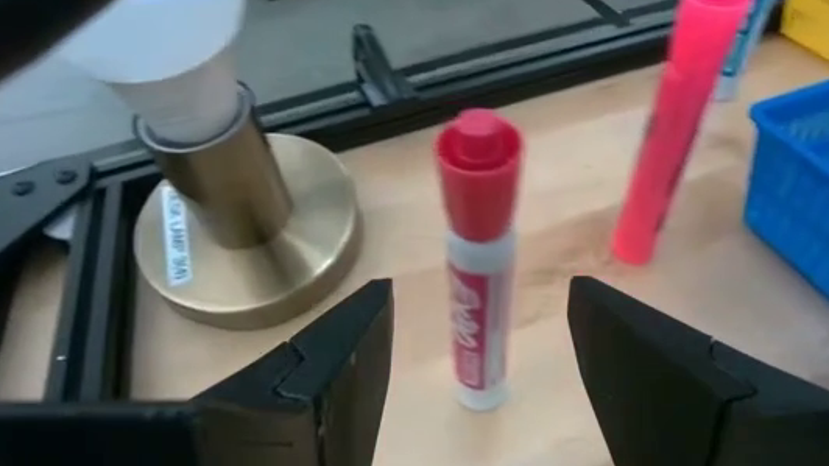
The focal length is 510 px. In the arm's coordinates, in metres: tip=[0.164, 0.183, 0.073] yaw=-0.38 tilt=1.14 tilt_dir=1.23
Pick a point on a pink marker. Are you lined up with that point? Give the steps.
Pink marker: at (667, 116)
Spot straight below the gripper: (492, 453)
Offset right in the image ≈ 0.064 m
Offset up in the image ≈ 0.075 m
Image right, in the arm's axes = (cos(yaw), sin(yaw)) = (cos(-0.38), sin(-0.38)) = (0.929, -0.371)
Image up, in the arm's axes = (-sin(yaw), cos(yaw)) = (0.371, 0.929)
Move = offset right · image right + offset up · image up = 0.064 · (0.929, -0.371) + 0.075 · (0.371, 0.929) = (0.087, 0.046) m
Goal = tip + move = (0.164, 0.183) + (0.087, 0.046) = (0.251, 0.229) m
Length of the move = √(0.087² + 0.046²) = 0.098 m
Lined up (within 0.02 m)? 0.098 ≥ 0.02, so no
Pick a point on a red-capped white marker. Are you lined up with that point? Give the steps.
Red-capped white marker: at (474, 267)
Spot straight below the gripper: (492, 453)
Offset right in the image ≈ -0.002 m
Offset up in the image ≈ 0.011 m
Image right, in the arm's axes = (cos(yaw), sin(yaw)) = (cos(-0.38), sin(-0.38)) = (0.929, -0.371)
Image up, in the arm's axes = (-sin(yaw), cos(yaw)) = (0.371, 0.929)
Move = offset right · image right + offset up · image up = -0.002 · (0.929, -0.371) + 0.011 · (0.371, 0.929) = (0.002, 0.011) m
Goal = tip + move = (0.164, 0.183) + (0.002, 0.011) = (0.166, 0.194) m
Length of the move = √(0.002² + 0.011²) = 0.011 m
Lined up (within 0.02 m)? 0.011 < 0.02, so yes
